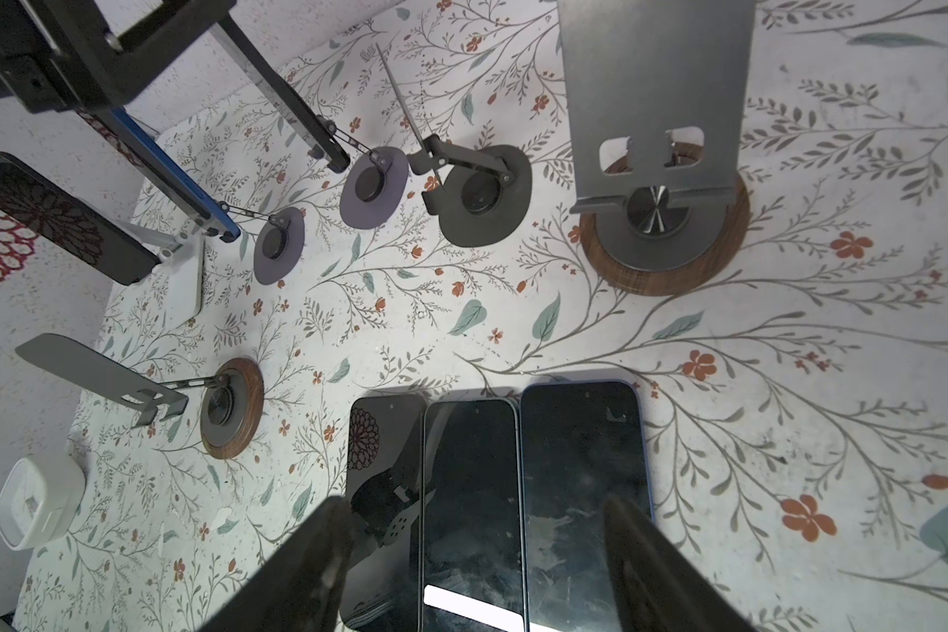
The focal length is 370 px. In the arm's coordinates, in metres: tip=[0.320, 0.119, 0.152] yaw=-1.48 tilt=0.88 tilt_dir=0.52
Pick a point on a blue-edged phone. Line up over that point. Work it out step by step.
Blue-edged phone: at (167, 179)
Where the gripper would land: (585, 477)
Error right in the picture ≈ -0.298 m
Error up in the picture ≈ 0.208 m
Picture right, in the arm's axes = (cos(yaw), sin(yaw)) = (cos(-1.48), sin(-1.48)) = (0.091, -0.996)
Picture up, in the arm's axes = (-sin(yaw), cos(yaw)) = (0.996, 0.091)
Move = error right × picture right + error up × picture up = -0.298 × (0.091, -0.996) + 0.208 × (0.996, 0.091) = (0.180, 0.316) m
Target = tip + move = (0.320, 0.119) + (0.180, 0.316) = (0.500, 0.435) m
Length of the move = √(0.180² + 0.316²) = 0.364 m
Lined up to begin with (within 0.02 m)? 0.364 ≥ 0.02, so no
